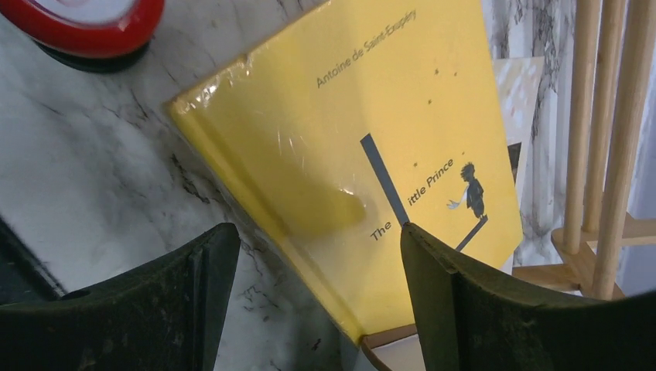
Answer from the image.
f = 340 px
Question: Side offset from my fingertips to the yellow book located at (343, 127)? (in mm)
Answer: right: 11

Question: how much further does the gripper need to advance to be level with the yellow book
(in mm)
Answer: 24

